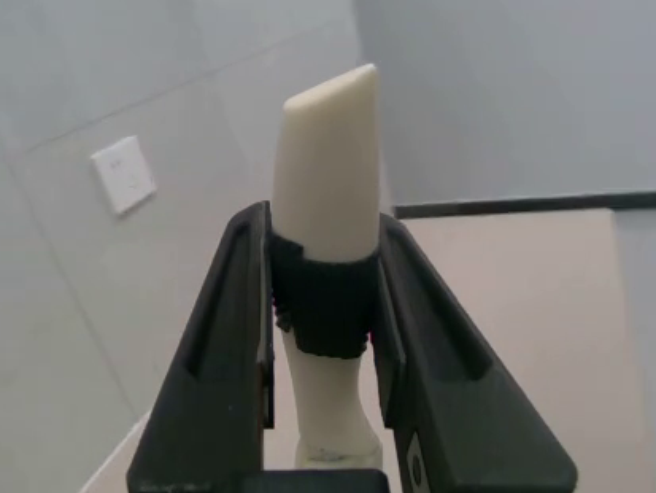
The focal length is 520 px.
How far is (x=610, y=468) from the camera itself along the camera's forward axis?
553mm

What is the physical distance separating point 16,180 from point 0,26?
0.574 feet

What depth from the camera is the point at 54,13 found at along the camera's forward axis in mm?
623

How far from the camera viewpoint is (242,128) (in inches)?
40.10

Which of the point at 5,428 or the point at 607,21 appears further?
the point at 607,21

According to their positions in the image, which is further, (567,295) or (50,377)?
(567,295)

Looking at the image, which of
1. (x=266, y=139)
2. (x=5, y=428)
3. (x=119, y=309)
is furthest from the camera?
(x=266, y=139)

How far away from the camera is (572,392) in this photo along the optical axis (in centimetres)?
66.8

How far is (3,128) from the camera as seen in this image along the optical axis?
559 mm

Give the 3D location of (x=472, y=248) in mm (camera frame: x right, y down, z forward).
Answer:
(279, 5, 1028)

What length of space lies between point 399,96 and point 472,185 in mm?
490

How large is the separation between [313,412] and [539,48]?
2132 mm

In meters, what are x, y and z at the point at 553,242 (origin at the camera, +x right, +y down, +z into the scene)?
(0.423, -0.007, 1.012)

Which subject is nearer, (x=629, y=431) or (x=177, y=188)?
(x=629, y=431)

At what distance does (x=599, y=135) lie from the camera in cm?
210.2

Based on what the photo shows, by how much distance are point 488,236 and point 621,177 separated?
4.633 feet

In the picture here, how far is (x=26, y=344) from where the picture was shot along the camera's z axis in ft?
1.904

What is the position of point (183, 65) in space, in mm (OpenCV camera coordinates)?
(-241, -303, 852)

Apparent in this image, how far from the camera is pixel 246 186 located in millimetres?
1035

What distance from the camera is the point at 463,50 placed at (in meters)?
1.993

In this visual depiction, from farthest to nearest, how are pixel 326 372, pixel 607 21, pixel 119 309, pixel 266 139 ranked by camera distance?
pixel 607 21 > pixel 266 139 > pixel 119 309 > pixel 326 372

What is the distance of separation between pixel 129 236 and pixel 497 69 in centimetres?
170.8

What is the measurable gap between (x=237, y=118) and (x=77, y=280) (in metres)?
0.482
